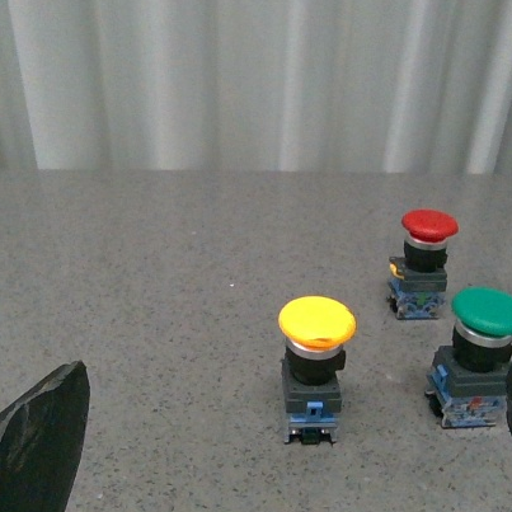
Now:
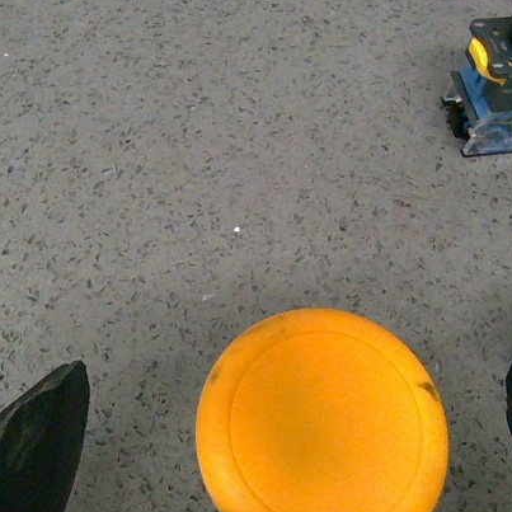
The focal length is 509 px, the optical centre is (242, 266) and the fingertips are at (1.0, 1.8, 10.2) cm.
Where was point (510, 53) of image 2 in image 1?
[406, 268]
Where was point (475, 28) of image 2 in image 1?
[392, 259]
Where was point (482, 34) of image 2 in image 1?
[394, 261]
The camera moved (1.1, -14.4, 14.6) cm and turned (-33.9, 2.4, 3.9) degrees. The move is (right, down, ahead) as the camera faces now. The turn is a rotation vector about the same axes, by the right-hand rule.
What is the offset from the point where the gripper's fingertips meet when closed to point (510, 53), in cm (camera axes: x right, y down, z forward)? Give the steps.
In image 1: (406, 268)
Lens distortion: small
Corrected for the turn = (406, 268) rotated by (33.9, -2.4, -3.9) degrees = (401, -85)
Parallax in y = -85 - 53 = -138 px
Pixels from centre = -85 - 266 = -351 px
Depth = (focal length * move down - pixels from centre * move ahead) / parallax = (509 * (-14.4) - (-351) * 14.6) / (-138) = (-7329.6 - (-5124.6)) / (-138) = -2205 / (-138) = 16.0 cm
Right of the camera = (x - centre x) * depth / focal length = (510 - 242) * 16.0 / 509 = 8.4 cm
Down from the camera = (y - centre y) * depth / focal length = (53 - 266) * 16.0 / 509 = -6.7 cm
From the fingertips = (right, down, depth) - fingertips = (8.4, -6.7, 16.0) - (1.0, 1.8, 10.2) = (7.4, -8.5, 5.8) cm
Would closing now pinch that exact spot? no
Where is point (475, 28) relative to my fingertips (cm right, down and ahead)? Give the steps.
In image 1: (392, 259)
Lens distortion: small
Corrected for the turn = (392, 259) rotated by (33.9, -2.4, -3.9) degrees = (386, -97)
Parallax in y = -97 - 28 = -125 px
Pixels from centre = -97 - 266 = -363 px
Depth = (focal length * move down - pixels from centre * move ahead) / parallax = (509 * (-14.4) - (-363) * 14.6) / (-125) = (-7329.6 - (-5299.8)) / (-125) = -2029.8 / (-125) = 16.2 cm
Right of the camera ≈ 7.5 cm
Down from the camera ≈ -7.7 cm
From the fingertips = (right, down, depth) - fingertips = (7.5, -7.7, 16.2) - (1.0, 1.8, 10.2) = (6.5, -9.5, 6.0) cm
Would closing now pinch that exact spot? no
